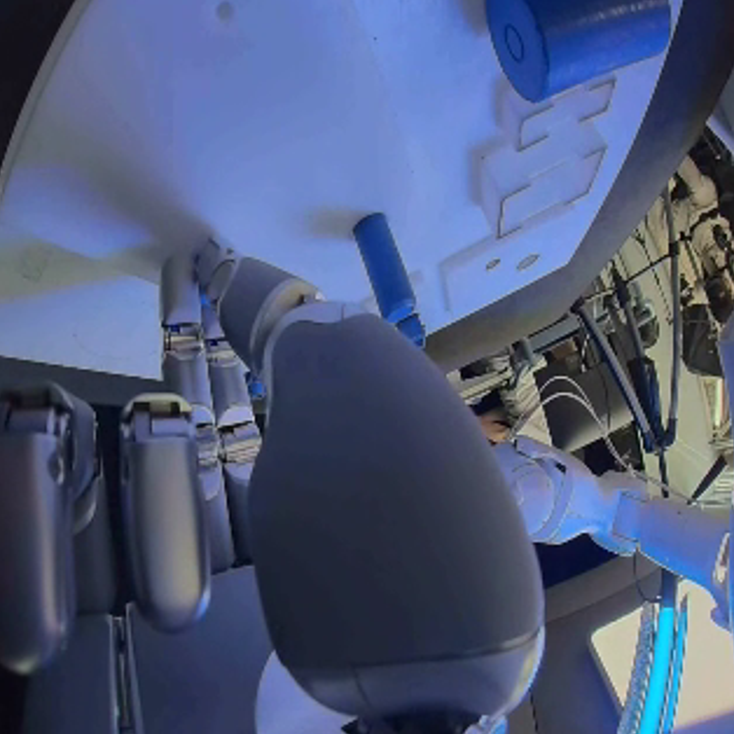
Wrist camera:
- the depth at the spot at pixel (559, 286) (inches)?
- Depth: 17.6 in.
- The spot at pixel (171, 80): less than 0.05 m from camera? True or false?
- false
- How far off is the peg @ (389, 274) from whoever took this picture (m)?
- The depth is 0.131 m.
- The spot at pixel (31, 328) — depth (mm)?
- I'd estimate 104 mm.
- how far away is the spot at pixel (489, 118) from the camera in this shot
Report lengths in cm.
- The camera is 12.3 cm from the spot at pixel (489, 118).
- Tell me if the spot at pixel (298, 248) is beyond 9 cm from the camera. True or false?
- true
